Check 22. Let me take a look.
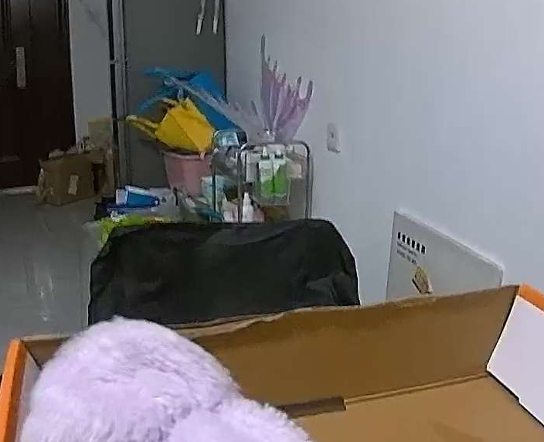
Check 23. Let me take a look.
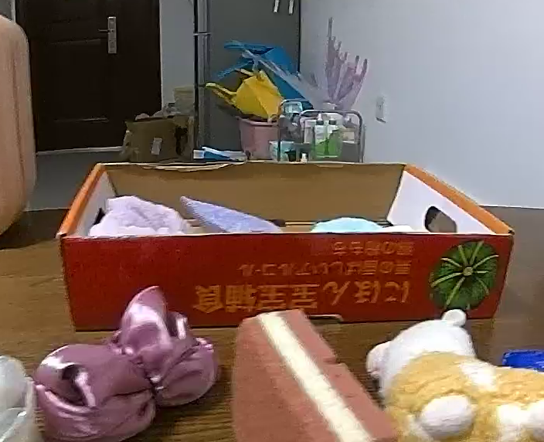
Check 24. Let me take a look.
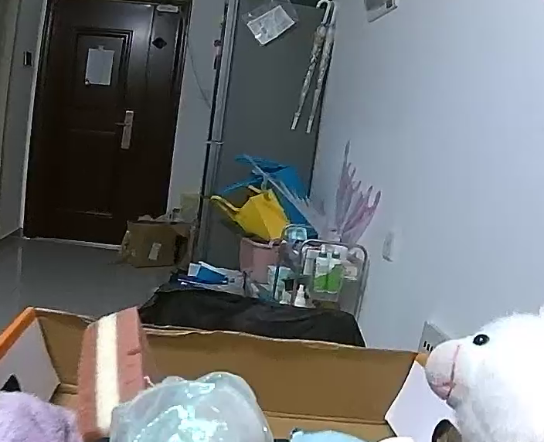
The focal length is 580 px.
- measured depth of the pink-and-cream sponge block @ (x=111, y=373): 0.26 m
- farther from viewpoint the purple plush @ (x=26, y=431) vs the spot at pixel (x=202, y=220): the spot at pixel (x=202, y=220)
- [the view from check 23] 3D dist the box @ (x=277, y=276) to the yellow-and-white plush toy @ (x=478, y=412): 0.18 m
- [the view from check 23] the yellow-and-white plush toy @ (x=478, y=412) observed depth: 0.24 m
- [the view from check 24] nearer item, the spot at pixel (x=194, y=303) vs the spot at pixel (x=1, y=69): the spot at pixel (x=194, y=303)
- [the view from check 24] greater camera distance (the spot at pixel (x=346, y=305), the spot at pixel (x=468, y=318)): the spot at pixel (x=346, y=305)
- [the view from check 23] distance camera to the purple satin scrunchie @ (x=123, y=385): 0.26 m
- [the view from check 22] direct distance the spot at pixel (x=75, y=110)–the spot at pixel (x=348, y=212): 3.24 m
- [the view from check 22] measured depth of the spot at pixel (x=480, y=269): 1.14 m
